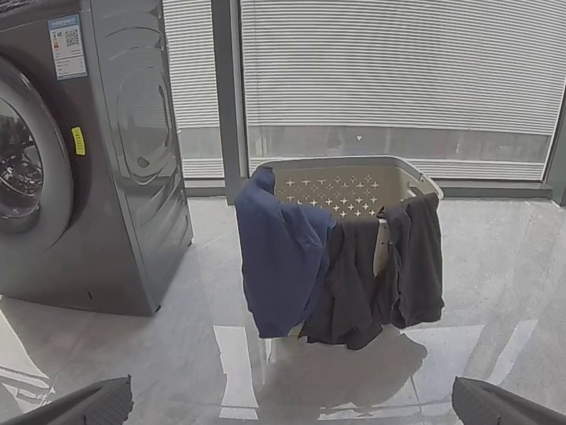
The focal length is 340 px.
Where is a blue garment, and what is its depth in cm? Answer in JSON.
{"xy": [280, 236], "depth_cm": 57.8}
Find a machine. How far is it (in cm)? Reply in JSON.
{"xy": [38, 67], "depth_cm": 52.1}
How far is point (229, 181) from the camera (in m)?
1.32
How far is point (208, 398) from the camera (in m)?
0.64
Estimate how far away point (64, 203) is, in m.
0.60
